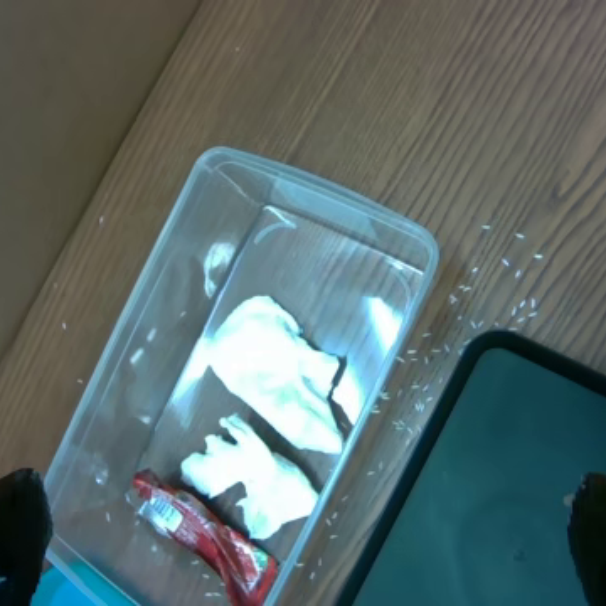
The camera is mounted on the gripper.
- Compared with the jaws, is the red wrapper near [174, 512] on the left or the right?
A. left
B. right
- A. left
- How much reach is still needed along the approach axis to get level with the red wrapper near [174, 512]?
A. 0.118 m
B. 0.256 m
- B. 0.256 m
